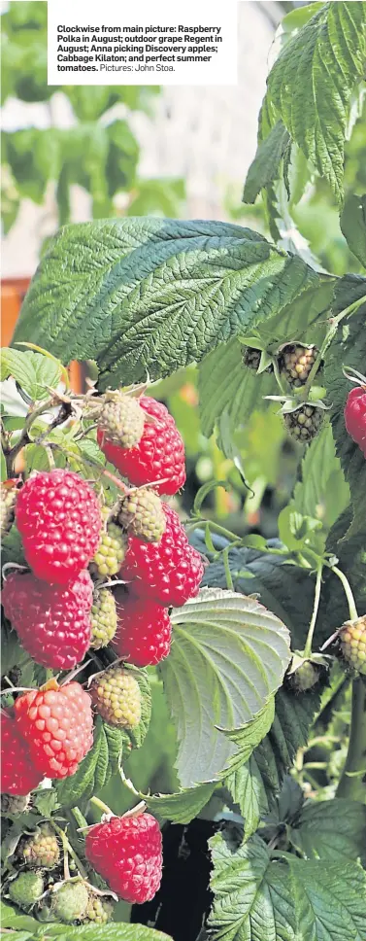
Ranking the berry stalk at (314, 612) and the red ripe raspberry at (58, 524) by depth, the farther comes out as the berry stalk.
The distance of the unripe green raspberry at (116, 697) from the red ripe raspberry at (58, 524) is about 5.2 cm.
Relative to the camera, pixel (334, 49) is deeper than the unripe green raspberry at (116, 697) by 6.6 cm.
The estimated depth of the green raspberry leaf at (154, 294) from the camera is 46.4 cm.
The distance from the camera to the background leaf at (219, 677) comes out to 44.2 cm.
